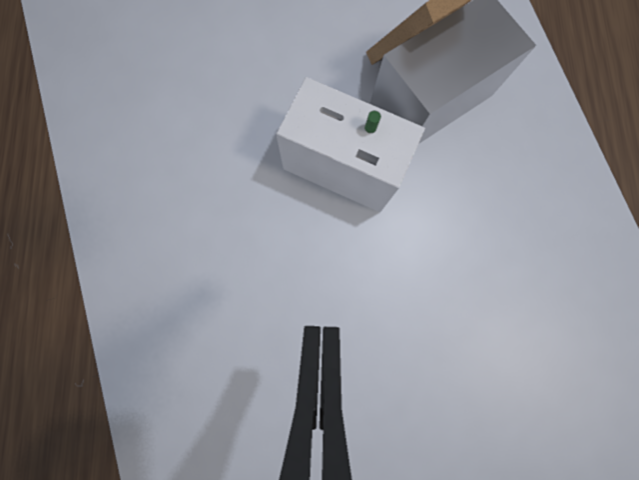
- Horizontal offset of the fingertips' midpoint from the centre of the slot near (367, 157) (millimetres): 96 mm
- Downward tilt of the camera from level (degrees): 80°
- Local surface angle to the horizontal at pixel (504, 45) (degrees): 0°
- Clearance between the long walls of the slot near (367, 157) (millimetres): 5 mm
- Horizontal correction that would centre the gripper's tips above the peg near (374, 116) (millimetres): 113 mm
